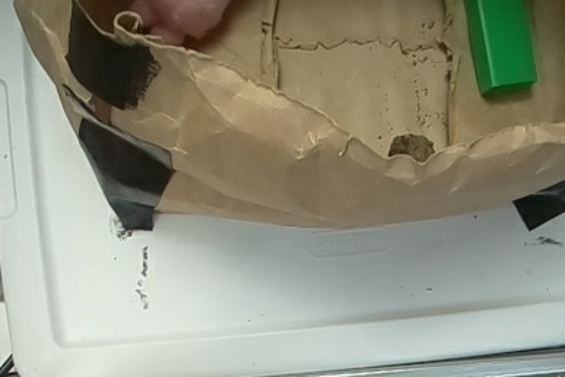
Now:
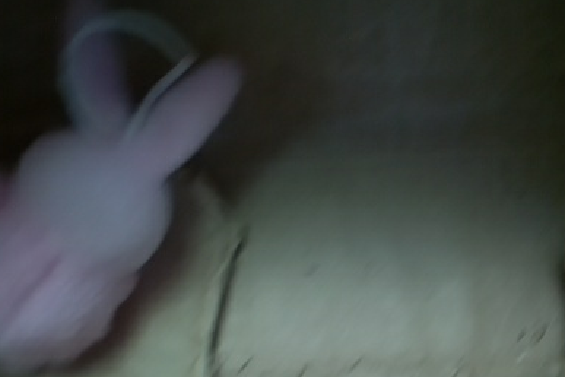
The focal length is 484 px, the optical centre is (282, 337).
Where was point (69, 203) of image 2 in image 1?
out of view
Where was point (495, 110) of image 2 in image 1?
out of view
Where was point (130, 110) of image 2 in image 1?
out of view
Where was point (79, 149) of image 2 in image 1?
out of view
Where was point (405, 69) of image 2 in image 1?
out of view
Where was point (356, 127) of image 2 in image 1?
out of view
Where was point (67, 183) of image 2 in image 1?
out of view
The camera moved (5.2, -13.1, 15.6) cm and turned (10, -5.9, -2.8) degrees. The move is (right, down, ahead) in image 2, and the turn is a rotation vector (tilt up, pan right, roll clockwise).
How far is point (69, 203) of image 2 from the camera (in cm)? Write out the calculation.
Match in image 1: out of view, so can't triangulate
Depth by eye ~ 11.0 cm
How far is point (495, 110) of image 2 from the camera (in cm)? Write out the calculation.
Match in image 1: out of view, so can't triangulate
Depth by eye ~ 14.0 cm
